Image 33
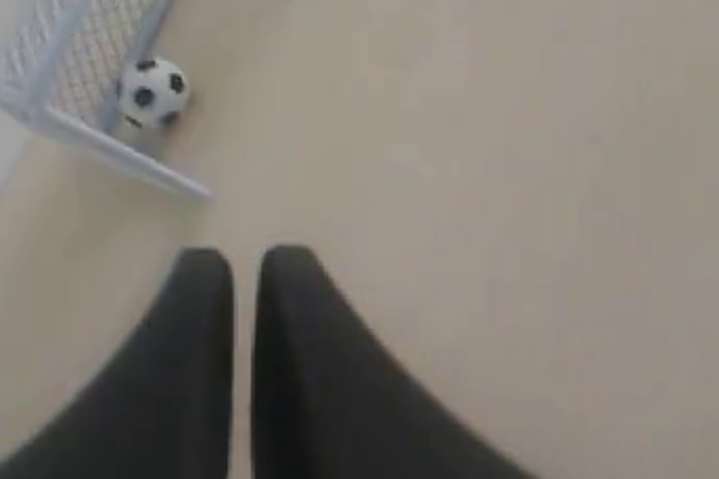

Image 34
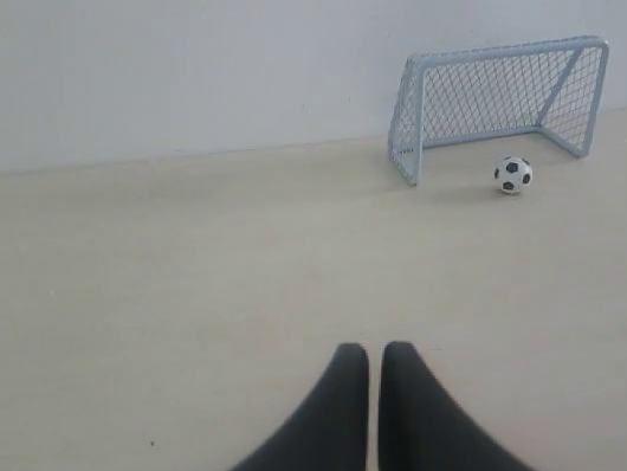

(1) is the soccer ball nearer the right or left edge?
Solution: right
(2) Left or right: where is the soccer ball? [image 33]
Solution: left
